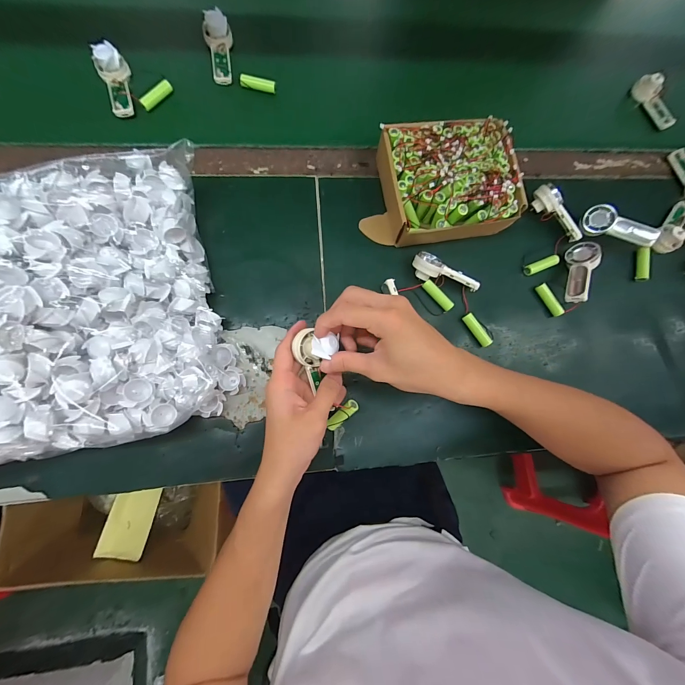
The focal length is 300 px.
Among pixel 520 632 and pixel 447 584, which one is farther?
pixel 447 584

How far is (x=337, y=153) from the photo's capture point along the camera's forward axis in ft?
1.418

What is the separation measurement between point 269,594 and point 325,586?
0.244 feet

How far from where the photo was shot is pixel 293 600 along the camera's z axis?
39.3 centimetres

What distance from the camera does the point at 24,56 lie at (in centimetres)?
65.7

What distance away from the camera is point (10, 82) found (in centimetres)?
65.5

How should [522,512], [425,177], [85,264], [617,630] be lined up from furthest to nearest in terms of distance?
[522,512] > [425,177] > [85,264] > [617,630]

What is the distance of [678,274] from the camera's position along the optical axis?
1.492 ft

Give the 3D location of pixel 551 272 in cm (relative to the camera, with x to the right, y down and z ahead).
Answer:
(30.5, -10.3, 44.2)

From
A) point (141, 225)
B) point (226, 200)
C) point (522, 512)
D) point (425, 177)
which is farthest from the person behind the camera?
point (522, 512)

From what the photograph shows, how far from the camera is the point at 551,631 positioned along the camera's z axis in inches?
9.02

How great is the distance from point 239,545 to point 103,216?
0.358 metres

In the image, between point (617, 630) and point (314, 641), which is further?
point (314, 641)

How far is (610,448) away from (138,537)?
896 mm

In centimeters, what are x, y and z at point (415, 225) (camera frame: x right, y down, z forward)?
(9.8, -15.8, 40.9)

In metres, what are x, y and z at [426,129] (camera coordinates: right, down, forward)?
(0.108, -0.276, 0.393)

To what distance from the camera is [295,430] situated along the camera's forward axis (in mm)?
276

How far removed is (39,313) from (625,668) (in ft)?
1.673

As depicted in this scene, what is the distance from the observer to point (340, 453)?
1.228 feet

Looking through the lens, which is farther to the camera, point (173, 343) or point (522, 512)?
point (522, 512)

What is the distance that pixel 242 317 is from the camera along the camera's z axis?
1.279ft

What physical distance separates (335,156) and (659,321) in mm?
527

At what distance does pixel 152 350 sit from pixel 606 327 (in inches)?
24.09
